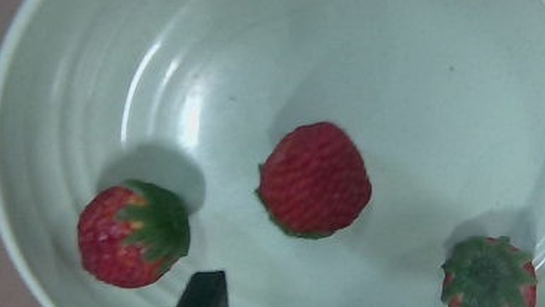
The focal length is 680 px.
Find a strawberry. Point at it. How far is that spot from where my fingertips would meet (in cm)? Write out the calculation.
Where the fingertips would meet: at (401, 292), depth ≈ 15.9 cm
Strawberry: at (133, 232), depth ≈ 18.9 cm
Ahead = object depth - fingertip depth = 18.9 - 15.9 = 3.0 cm
Right of the fingertips ≈ -7.3 cm
Down from the fingertips ≈ -0.9 cm
Straight-line distance = √(ahead² + right² + down²) = √(3.0² + (-7.3)² + (-0.9)²) = 7.9 cm
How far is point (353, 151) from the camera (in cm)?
20.4
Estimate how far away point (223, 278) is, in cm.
14.2
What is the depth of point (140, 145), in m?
0.199
